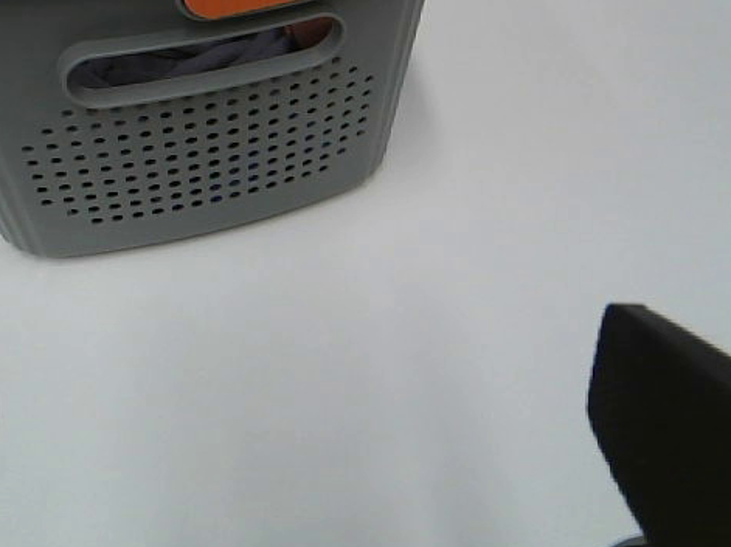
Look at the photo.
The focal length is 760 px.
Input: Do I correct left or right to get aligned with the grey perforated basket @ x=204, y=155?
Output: Left
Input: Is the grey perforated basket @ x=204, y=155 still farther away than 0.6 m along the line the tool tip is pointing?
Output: No
